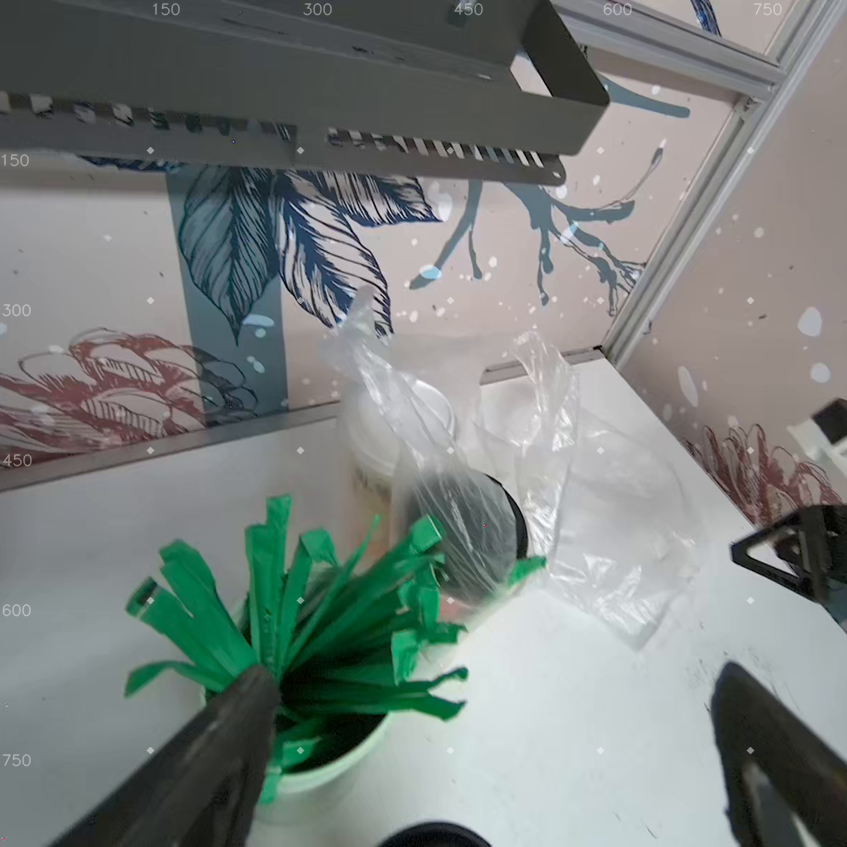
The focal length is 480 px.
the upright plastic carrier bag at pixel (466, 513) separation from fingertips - 162 millimeters
